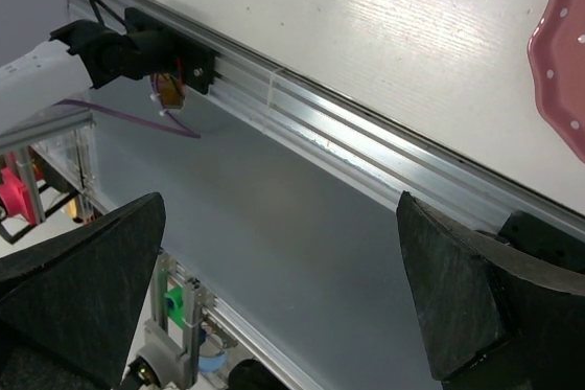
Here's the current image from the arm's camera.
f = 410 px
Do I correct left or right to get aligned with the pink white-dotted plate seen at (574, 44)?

Right.

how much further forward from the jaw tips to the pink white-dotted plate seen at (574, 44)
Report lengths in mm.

Around 177 mm.

